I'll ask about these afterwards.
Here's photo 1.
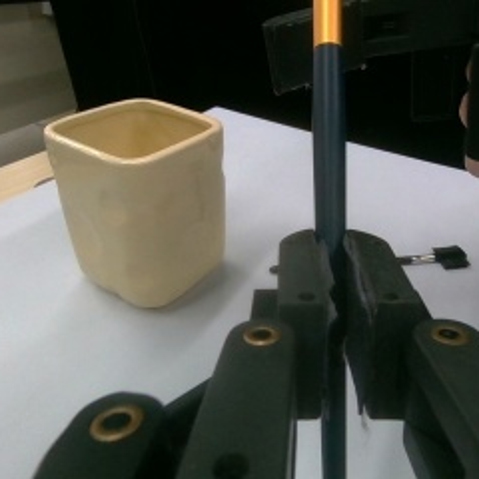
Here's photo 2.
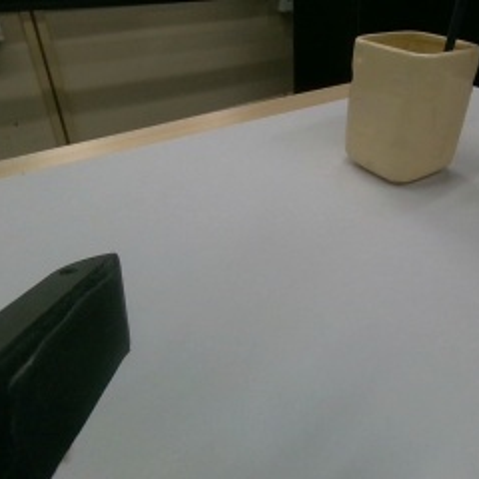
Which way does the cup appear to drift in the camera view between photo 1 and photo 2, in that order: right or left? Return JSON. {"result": "right"}
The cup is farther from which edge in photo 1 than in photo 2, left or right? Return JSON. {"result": "right"}
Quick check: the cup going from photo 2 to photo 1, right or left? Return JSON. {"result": "left"}
